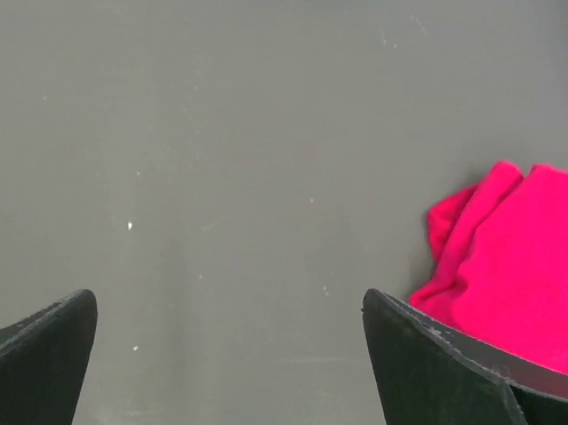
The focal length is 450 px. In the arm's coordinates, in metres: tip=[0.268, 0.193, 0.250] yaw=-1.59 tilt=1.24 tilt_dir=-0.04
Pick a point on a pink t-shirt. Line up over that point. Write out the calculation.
Pink t-shirt: at (526, 269)
Where the gripper would land: (216, 366)
Offset right in the image ≈ 0.250 m
Offset up in the image ≈ 0.072 m
Image right, in the arm's axes = (cos(yaw), sin(yaw)) = (cos(-1.59), sin(-1.59)) = (-0.019, -1.000)
Image up, in the arm's axes = (-sin(yaw), cos(yaw)) = (1.000, -0.019)
Move = offset right × image right + offset up × image up = 0.250 × (-0.019, -1.000) + 0.072 × (1.000, -0.019) = (0.067, -0.251) m
Goal = tip + move = (0.268, 0.193) + (0.067, -0.251) = (0.335, -0.058) m
Distance to move = √(0.067² + (-0.251)²) = 0.260 m
Lined up to begin with (within 0.02 m)? 0.260 ≥ 0.02, so no
